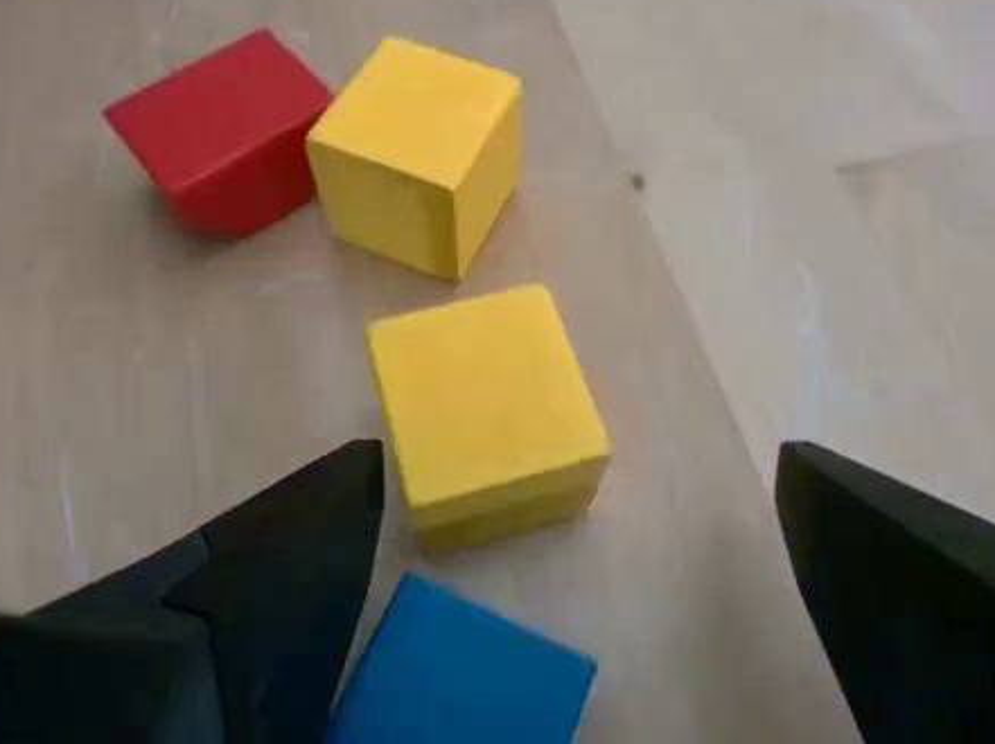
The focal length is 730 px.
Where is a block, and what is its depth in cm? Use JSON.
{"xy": [215, 125], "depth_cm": 14.0}
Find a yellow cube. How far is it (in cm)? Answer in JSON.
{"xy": [414, 138], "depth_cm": 12.8}
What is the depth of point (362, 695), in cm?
9.4
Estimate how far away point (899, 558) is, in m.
0.077
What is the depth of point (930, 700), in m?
0.073
